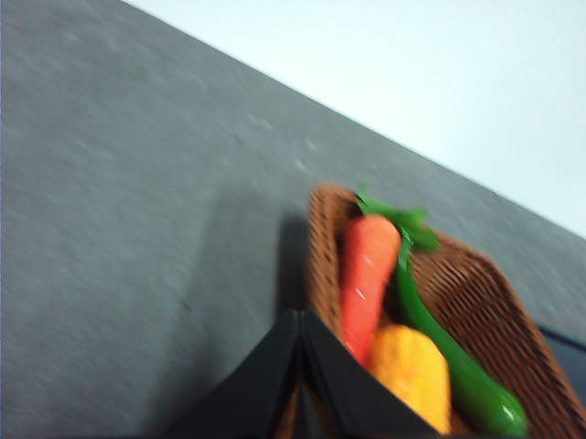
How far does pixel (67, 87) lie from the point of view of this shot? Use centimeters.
37.8 centimeters
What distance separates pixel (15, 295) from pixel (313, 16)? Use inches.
23.5 inches
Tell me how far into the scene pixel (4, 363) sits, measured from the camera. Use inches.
7.3 inches
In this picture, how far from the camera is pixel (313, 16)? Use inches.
25.9 inches
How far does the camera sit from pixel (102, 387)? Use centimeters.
19.9 centimeters
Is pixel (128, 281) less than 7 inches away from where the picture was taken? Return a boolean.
false
